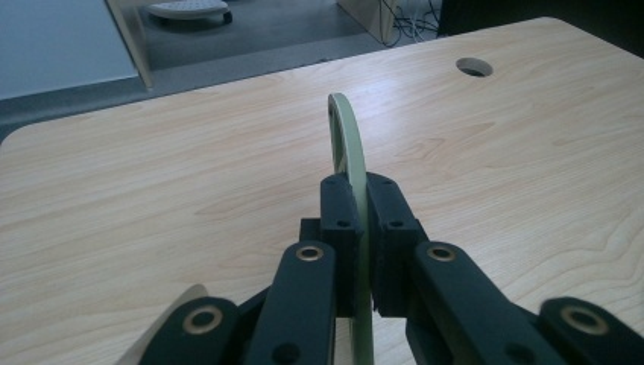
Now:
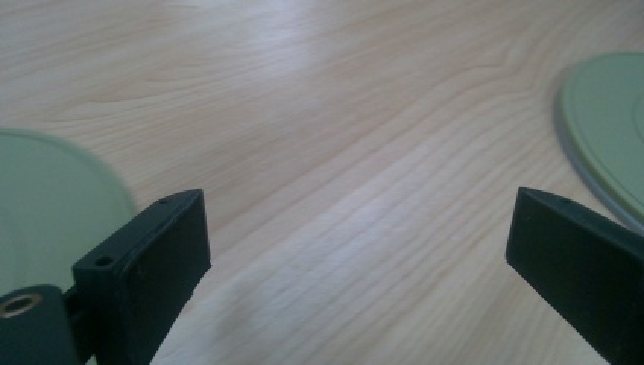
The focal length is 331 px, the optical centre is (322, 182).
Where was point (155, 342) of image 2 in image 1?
on the gripper
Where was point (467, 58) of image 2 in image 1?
[569, 239]
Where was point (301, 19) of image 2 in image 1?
[434, 185]
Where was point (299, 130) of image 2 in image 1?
hidden
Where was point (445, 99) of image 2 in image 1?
[549, 276]
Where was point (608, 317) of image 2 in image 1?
on the gripper
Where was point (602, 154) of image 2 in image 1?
out of view
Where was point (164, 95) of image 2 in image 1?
hidden
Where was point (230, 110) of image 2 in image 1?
hidden
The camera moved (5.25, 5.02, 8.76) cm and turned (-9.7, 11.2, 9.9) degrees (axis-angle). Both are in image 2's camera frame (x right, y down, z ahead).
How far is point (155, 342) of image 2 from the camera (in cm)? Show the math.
In image 1: it moves with the camera, so can't triangulate
Depth ≈ 6.8 cm
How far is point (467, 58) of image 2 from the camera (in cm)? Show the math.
In image 1: (569, 239)
Lens distortion: small
Corrected for the turn = (569, 239) rotated by (9.7, -11.2, -9.9) degrees = (480, 146)
Shift in y = 146 − 58 = 88 px
Pixels from centre = 146 − 182 = -36 px
Depth = (focal length × move down − pixels from centre × move ahead) ÷ shift = (331 × 5.02 − (-36) × 8.76) ÷ 88 = (1661.62 − (-315.36)) ÷ 88 = 1976.98 ÷ 88 = 22.5 cm
